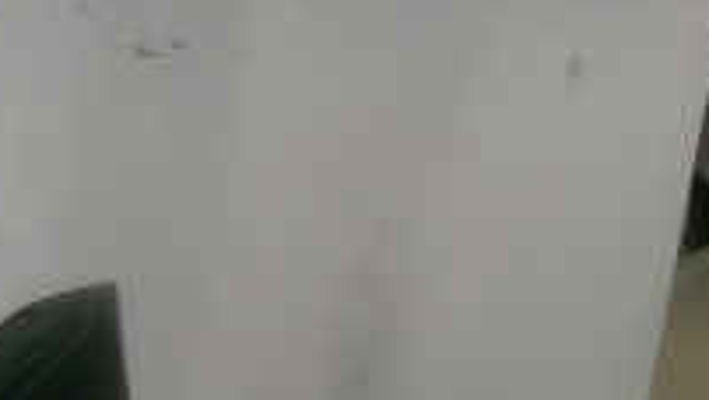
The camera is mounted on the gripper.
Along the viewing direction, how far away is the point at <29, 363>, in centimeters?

7.2

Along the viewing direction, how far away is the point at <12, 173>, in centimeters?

22.0

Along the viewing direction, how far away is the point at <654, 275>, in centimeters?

22.2

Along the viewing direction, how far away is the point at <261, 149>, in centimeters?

22.1

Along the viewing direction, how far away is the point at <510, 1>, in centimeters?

22.3

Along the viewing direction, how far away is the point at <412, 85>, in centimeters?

22.2

